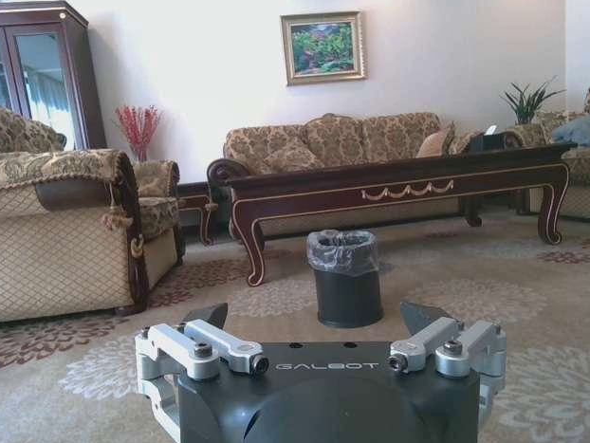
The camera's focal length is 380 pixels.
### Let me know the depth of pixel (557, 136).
I'd estimate 247 centimeters.

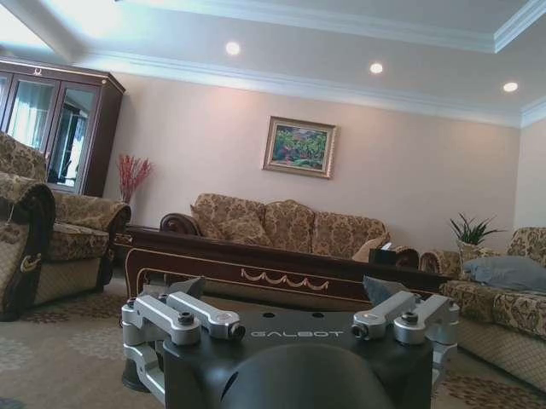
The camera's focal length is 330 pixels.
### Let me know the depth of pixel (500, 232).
I'd estimate 384 centimeters.

